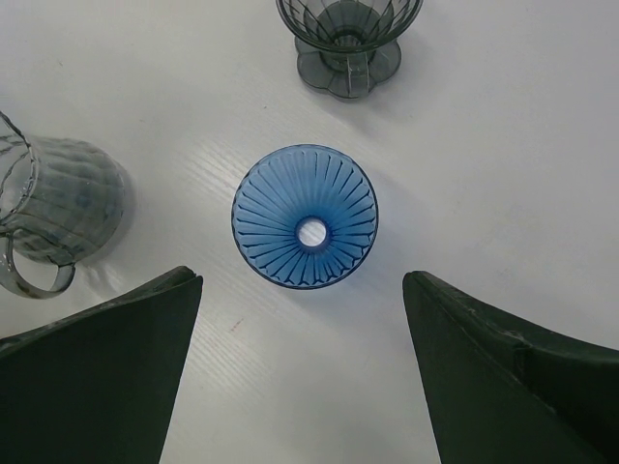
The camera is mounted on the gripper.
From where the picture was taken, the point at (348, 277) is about 312 millimetres away.
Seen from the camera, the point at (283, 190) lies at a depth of 279 millimetres.
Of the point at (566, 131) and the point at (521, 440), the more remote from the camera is the point at (566, 131).
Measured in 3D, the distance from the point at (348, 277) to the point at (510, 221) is 141 millimetres.
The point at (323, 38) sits 324 millimetres from the camera.
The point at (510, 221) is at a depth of 310 millimetres.
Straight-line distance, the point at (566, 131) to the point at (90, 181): 392 millimetres.
